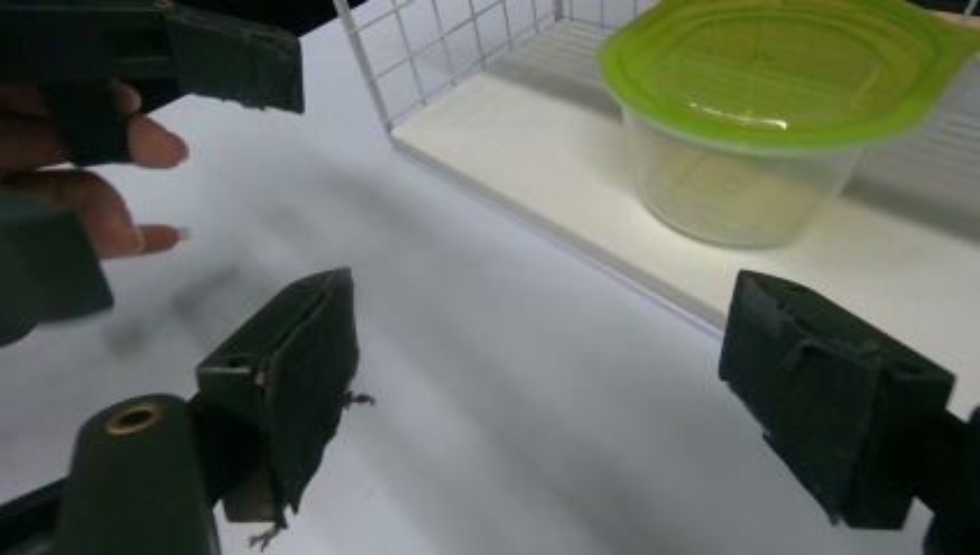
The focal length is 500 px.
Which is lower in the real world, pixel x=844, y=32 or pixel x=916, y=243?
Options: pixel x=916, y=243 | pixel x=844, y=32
pixel x=916, y=243

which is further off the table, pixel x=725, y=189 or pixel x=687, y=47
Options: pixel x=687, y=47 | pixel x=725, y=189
pixel x=687, y=47

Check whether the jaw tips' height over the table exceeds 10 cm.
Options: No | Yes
No

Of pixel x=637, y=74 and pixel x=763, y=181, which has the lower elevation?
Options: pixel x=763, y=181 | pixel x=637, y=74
pixel x=763, y=181

